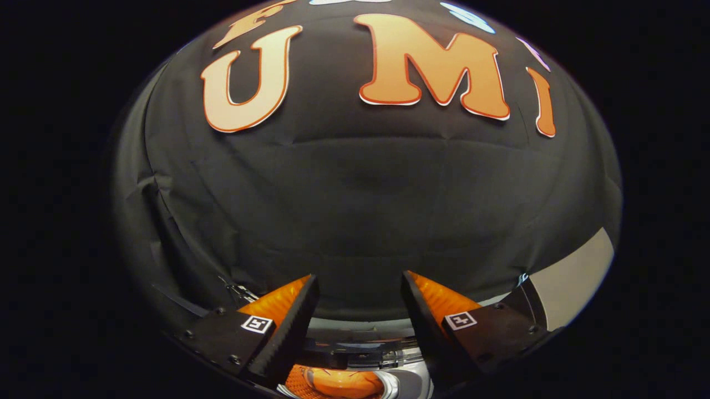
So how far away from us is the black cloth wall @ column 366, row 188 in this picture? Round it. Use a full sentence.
Measured from the camera, the black cloth wall @ column 366, row 188 is 0.42 m away.
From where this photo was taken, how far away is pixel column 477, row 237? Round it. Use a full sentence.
The camera is separated from pixel column 477, row 237 by 0.49 m.
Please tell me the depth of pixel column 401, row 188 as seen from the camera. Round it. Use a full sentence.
The camera is separated from pixel column 401, row 188 by 0.42 m.
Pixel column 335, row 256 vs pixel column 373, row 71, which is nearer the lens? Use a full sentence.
Of pixel column 335, row 256 and pixel column 373, row 71, the camera is closer to pixel column 373, row 71.
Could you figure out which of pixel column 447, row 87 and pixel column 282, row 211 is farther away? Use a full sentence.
From the camera's viewpoint, the farther of pixel column 447, row 87 and pixel column 282, row 211 is pixel column 282, row 211.
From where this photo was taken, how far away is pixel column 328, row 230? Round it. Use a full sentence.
From the viewpoint of this photo, pixel column 328, row 230 is 0.49 m away.
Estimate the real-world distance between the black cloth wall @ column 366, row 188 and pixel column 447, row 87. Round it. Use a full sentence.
A straight line from the black cloth wall @ column 366, row 188 to pixel column 447, row 87 would be 0.34 m long.
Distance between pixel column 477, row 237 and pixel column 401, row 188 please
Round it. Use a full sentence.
Going straight from pixel column 477, row 237 to pixel column 401, row 188 covers 0.33 m.
